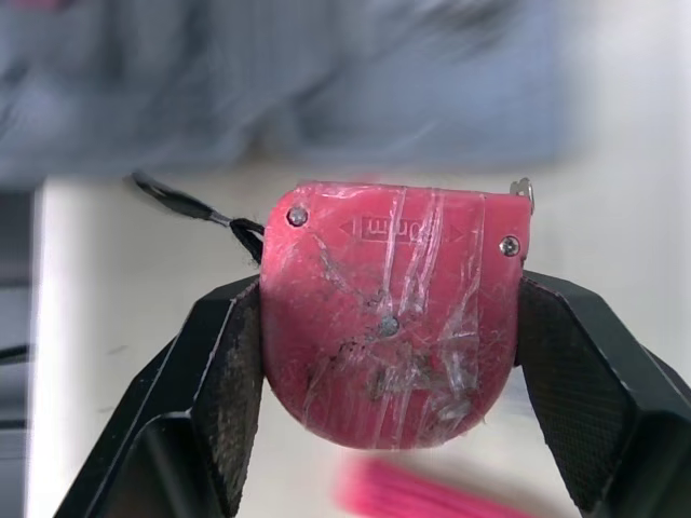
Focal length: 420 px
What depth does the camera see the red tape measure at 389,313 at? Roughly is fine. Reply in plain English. Depth: 9cm.
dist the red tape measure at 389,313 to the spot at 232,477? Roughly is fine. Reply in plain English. Estimated: 4cm.
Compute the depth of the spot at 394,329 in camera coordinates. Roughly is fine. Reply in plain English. The camera is 9cm from the spot at 394,329.
